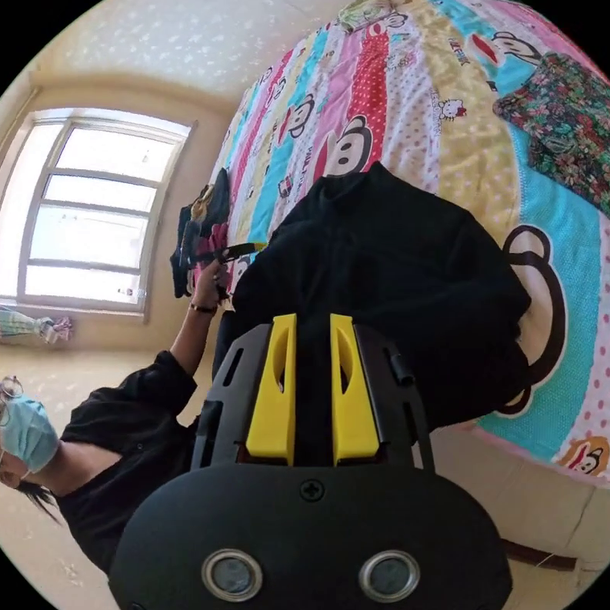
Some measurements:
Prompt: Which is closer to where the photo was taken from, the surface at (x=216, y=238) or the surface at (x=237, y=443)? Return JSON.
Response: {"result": "surface at (x=237, y=443)"}

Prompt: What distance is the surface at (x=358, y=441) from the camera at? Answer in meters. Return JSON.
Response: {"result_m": 0.057}

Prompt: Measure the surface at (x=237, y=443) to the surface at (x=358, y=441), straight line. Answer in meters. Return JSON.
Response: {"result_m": 0.039}

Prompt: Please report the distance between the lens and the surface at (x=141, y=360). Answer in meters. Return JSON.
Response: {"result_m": 1.495}

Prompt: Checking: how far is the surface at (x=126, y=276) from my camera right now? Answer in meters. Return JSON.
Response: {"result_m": 1.601}

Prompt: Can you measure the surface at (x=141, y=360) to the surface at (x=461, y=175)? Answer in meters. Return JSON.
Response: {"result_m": 2.140}

